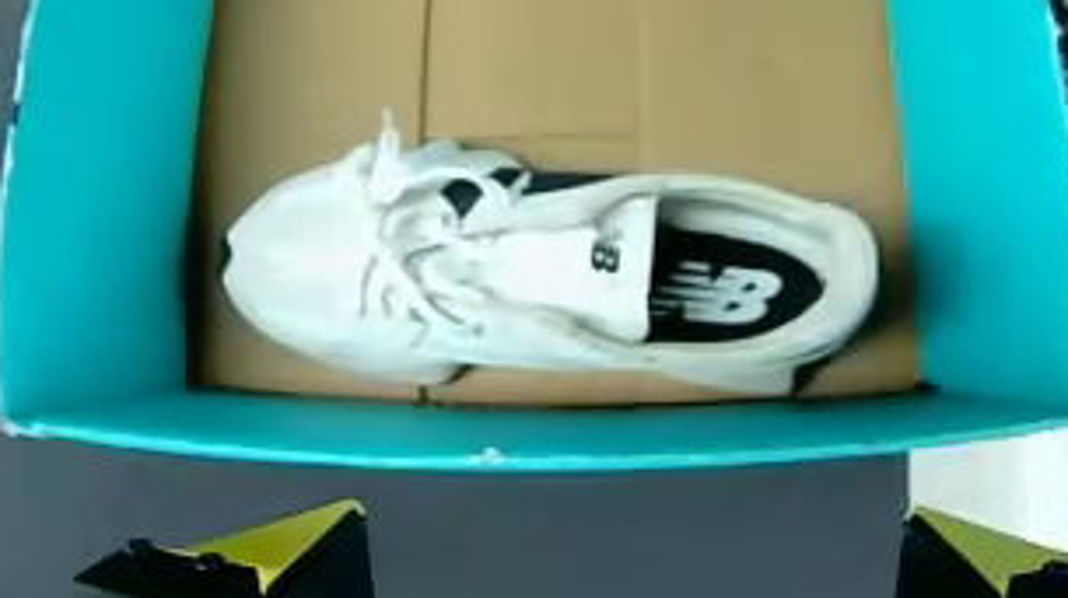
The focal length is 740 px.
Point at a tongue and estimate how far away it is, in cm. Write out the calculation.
Location: (583, 271)
Edge pixels: (489, 254), (649, 270)
Apparent size = sqrt((649 - 489)^2 + (270 - 254)^2) = 161 px
Physical size: about 6.0 cm
Distance from the camera = focal length * physical size / apparent size = 740 * 6.0 / 161 = 27.6 cm
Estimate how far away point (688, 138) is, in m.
0.376
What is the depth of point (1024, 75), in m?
0.251
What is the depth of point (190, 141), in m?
0.358
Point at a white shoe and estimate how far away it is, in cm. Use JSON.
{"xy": [397, 264], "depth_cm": 27.7}
